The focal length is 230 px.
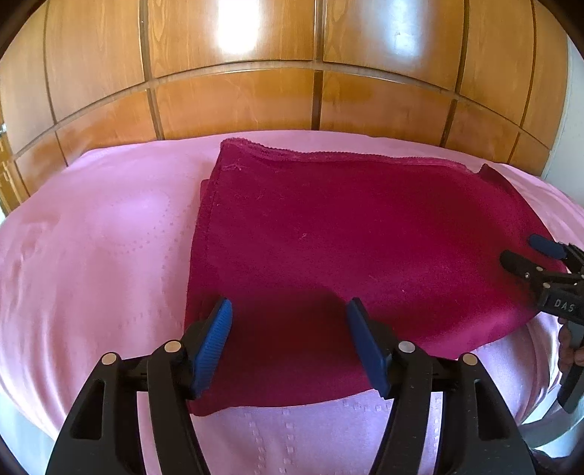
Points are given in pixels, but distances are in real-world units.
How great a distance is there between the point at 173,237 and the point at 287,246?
118 millimetres

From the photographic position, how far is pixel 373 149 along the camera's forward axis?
41.4cm

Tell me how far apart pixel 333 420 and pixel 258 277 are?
0.100 m

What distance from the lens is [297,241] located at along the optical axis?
161 millimetres

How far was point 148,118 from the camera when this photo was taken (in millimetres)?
422

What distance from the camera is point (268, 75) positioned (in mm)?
403

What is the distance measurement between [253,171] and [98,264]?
0.193 meters

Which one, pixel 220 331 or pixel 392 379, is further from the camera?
pixel 220 331

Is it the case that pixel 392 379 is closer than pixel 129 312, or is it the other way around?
pixel 392 379

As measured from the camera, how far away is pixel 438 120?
1.564 feet

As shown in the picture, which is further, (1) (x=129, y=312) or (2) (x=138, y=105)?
(2) (x=138, y=105)

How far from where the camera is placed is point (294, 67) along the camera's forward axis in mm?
395

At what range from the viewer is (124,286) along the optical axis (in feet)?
0.528

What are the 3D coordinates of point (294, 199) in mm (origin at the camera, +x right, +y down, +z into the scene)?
(3, -32, 192)

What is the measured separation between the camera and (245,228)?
16.5 cm

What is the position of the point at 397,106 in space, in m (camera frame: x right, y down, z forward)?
(0.258, -0.324, 0.460)

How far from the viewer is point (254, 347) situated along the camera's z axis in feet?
0.361

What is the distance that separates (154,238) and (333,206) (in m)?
0.173

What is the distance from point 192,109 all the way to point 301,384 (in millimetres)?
546

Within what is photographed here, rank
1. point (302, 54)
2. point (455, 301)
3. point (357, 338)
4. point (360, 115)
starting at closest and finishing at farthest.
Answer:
point (357, 338), point (455, 301), point (302, 54), point (360, 115)

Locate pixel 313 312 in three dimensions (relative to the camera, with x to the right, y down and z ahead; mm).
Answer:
(12, 42, 124)

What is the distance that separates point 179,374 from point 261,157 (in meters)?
0.212

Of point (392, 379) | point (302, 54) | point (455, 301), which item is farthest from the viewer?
point (302, 54)
